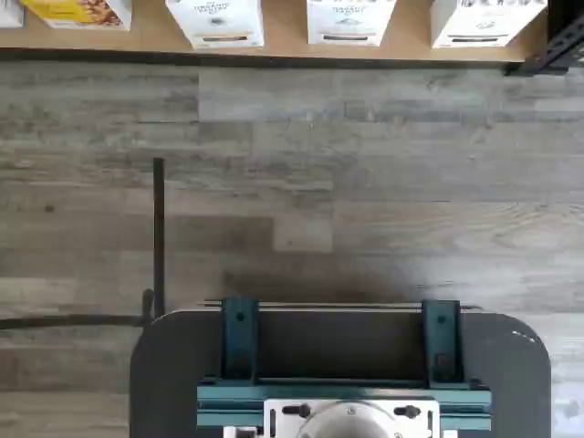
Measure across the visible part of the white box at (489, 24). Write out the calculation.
Real span ≈ 14.8 cm
Edges: (431, 24), (526, 24)
Apparent span = 526 - 431 = 95 px
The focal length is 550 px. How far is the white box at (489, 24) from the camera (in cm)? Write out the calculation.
Depth = focal length × real span / apparent span = 550 × 14.8 / 95 = 85.7 cm
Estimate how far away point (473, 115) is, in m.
0.989
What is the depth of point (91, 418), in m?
1.001
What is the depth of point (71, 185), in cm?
100.3
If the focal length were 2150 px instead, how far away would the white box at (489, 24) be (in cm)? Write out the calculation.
Depth = focal length × real span / apparent span = 2150 × 14.8 / 95 = 334.9 cm
